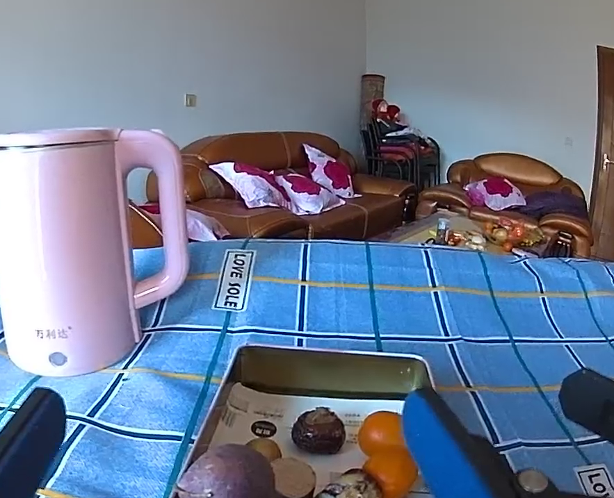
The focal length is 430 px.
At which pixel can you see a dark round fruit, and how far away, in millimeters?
(318, 428), 265 millimeters

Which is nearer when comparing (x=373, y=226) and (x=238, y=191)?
(x=238, y=191)

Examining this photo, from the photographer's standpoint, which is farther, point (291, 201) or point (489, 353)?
point (291, 201)

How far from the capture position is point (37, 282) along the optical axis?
0.299 metres

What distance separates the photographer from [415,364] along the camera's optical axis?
1.027ft

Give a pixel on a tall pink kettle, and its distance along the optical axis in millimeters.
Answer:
(67, 250), 307 millimeters

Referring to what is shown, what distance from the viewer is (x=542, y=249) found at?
2.198m

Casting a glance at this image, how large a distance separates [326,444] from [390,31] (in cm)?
481.4

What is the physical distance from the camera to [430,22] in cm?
397.8

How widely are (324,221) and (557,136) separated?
9.106 feet

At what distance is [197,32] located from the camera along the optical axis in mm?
2606

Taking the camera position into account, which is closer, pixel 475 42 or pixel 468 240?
pixel 468 240

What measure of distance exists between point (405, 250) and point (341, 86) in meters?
3.962

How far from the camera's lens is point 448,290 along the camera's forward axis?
481 millimetres

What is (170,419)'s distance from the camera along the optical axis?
28.5cm

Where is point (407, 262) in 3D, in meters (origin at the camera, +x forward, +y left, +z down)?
(0.515, -0.125, 0.015)

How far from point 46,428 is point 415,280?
45.1cm

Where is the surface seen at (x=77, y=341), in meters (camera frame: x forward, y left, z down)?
(0.319, 0.194, 0.079)

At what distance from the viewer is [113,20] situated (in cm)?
207.3

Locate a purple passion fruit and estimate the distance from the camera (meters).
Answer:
[227,490], 0.164 meters
